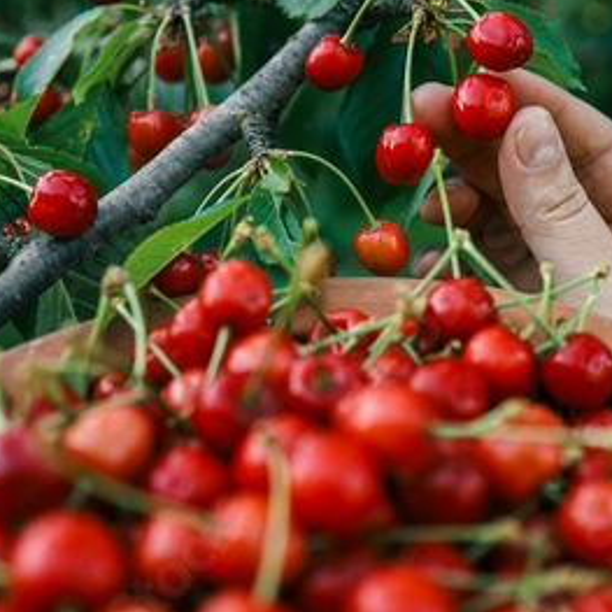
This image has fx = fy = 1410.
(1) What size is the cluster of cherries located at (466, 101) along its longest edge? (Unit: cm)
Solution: 6.1
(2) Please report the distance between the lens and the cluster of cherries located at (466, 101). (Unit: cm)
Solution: 40.4
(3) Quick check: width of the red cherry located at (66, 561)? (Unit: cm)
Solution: 2.2
